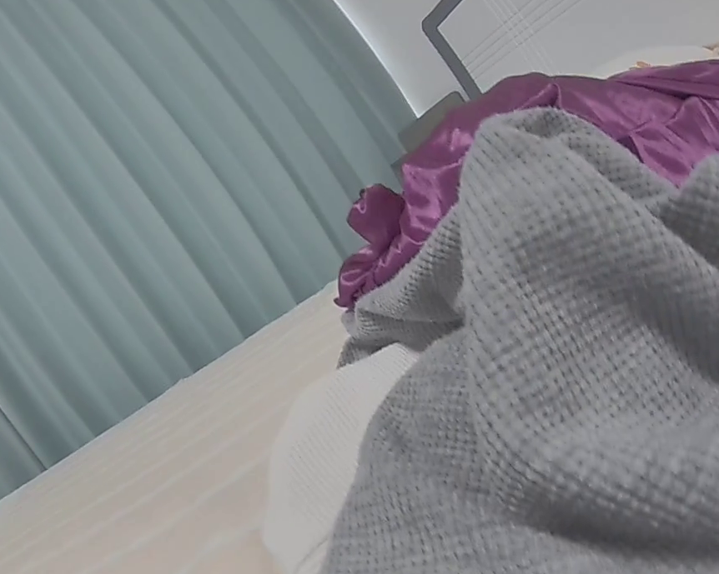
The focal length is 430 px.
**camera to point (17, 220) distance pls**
About 108.4cm.

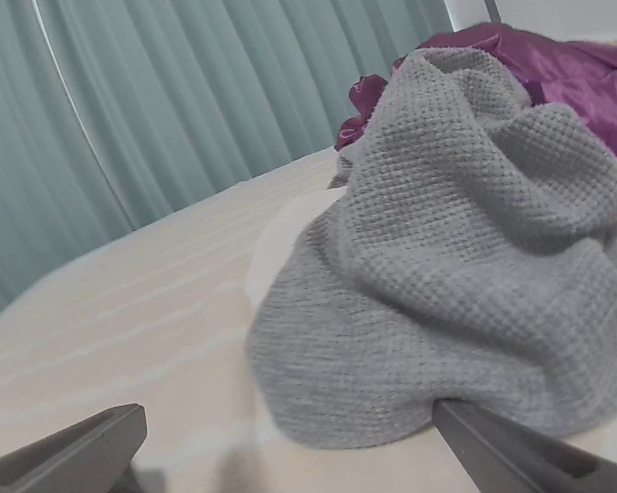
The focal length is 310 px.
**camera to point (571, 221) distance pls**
About 8.4cm.

